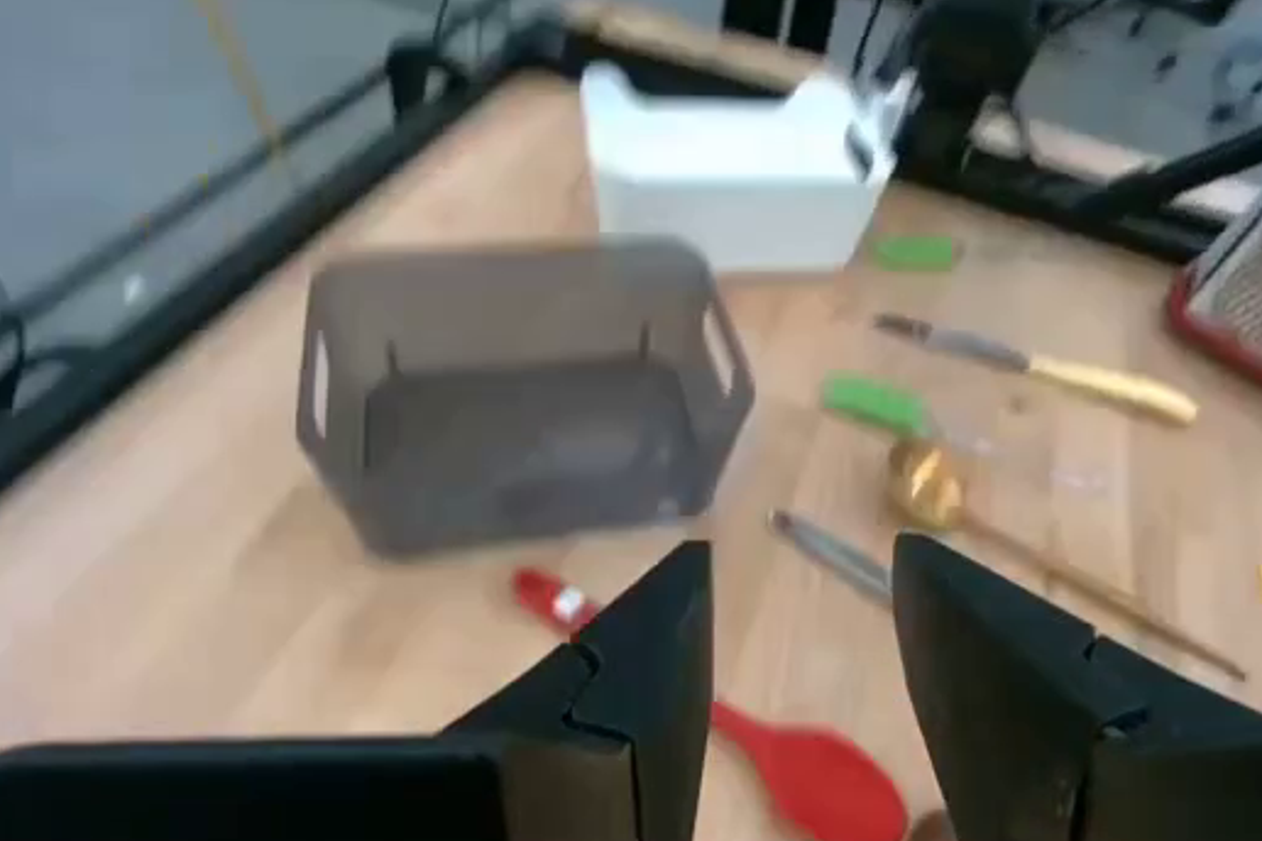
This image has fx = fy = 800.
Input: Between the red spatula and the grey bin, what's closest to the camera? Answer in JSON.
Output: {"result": "red spatula"}
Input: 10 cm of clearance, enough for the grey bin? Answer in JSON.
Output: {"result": false}
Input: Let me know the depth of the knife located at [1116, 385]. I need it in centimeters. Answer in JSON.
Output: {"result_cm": 51.0}
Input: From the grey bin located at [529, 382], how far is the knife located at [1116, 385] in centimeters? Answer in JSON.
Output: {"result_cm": 37.0}
